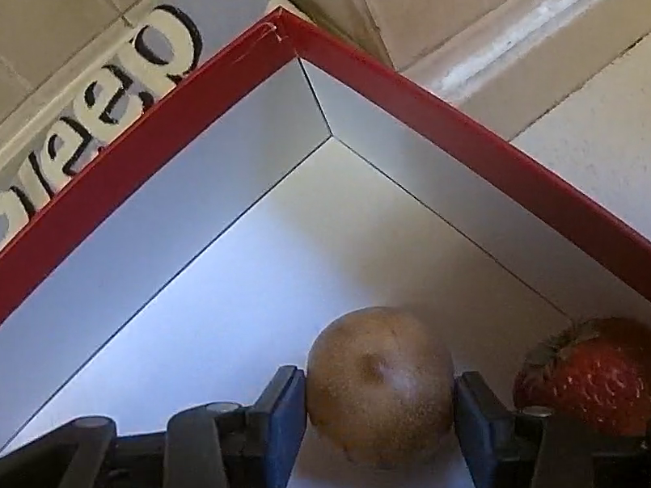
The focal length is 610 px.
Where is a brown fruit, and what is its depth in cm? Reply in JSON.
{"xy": [380, 374], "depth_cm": 12.5}
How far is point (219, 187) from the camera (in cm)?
21.0
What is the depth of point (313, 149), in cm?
22.9
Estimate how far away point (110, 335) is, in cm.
21.1
